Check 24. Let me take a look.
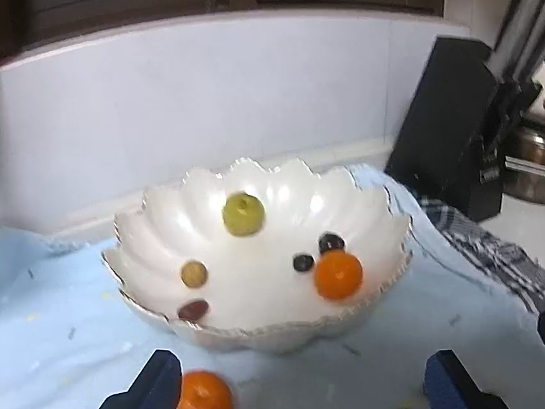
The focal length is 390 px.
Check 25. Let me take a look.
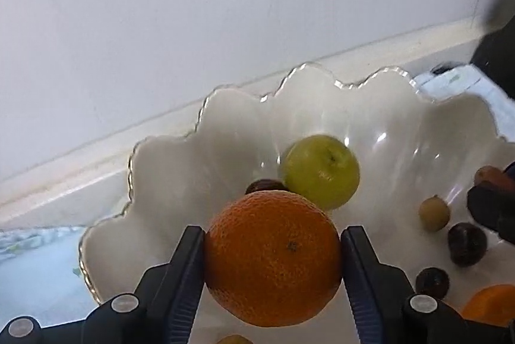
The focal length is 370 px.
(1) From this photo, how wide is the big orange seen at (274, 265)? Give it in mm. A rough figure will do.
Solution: ~44 millimetres.
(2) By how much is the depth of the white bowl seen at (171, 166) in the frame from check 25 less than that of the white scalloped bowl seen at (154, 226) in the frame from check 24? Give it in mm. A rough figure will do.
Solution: 198 millimetres.
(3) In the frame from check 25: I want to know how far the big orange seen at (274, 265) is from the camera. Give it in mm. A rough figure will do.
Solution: ~99 millimetres.
